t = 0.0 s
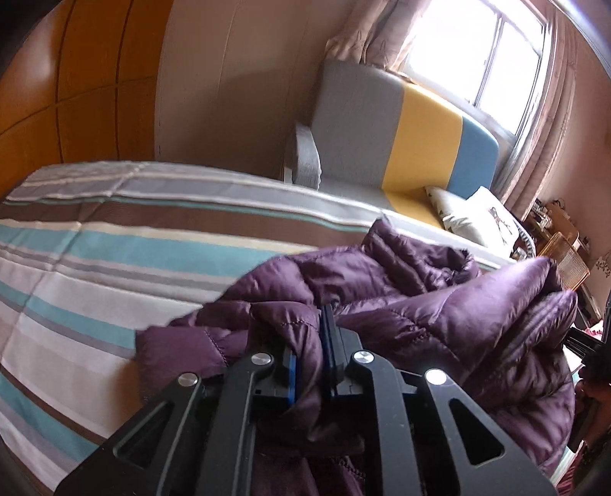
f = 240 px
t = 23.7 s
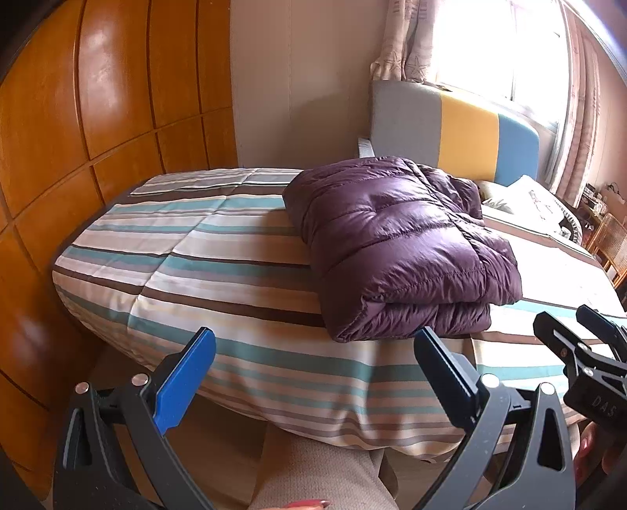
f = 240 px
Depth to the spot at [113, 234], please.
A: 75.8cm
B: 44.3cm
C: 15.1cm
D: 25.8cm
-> B
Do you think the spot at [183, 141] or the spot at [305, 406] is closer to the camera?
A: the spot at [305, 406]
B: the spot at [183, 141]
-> A
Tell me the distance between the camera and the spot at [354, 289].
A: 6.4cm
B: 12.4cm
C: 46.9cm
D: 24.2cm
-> D
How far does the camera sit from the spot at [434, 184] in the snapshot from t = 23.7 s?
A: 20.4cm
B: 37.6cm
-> B
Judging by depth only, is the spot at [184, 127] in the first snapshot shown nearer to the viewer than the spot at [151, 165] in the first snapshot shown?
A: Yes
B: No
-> B
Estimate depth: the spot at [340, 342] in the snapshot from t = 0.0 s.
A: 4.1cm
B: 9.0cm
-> B
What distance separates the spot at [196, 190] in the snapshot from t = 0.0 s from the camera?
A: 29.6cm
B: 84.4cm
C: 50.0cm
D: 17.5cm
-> A
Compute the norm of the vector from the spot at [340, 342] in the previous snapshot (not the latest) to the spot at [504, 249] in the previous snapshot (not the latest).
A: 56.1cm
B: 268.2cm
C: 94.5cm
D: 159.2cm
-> C
